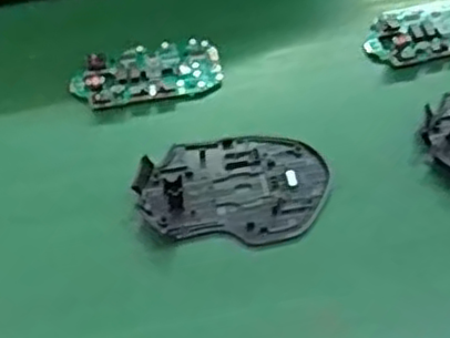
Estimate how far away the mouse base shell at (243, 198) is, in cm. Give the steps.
Opposite edges: (131, 188), (329, 188)
Real size ≈ 12.1 cm
Size in pixels = 329 - 131 = 198 px
Focal length ≈ 760 px
Distance from the camera = focal length * real size / size in pixels = 760 * 12.1 / 198 = 46.4 cm
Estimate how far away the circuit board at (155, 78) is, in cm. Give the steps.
Opposite edges: (68, 86), (222, 65)
Real size ≈ 10.5 cm
Size in pixels = sqrt((222 - 68)^2 + (86 - 65)^2) = 155 px
Distance from the camera = focal length * real size / size in pixels = 760 * 10.5 / 155 = 51.5 cm
